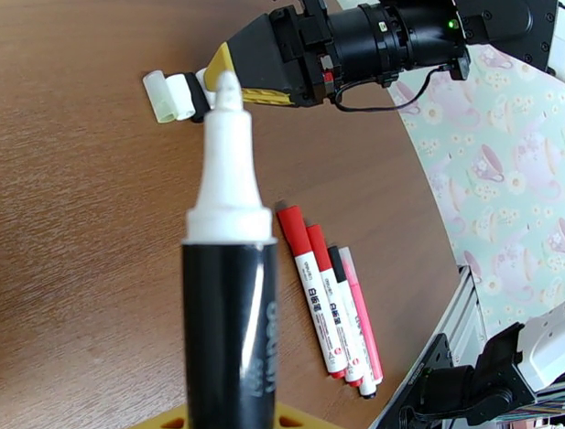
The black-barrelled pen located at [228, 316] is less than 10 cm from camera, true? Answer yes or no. yes
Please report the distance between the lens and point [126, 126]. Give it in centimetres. 23.2 cm
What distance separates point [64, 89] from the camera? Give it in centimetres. 20.5 cm
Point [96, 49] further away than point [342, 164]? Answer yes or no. no
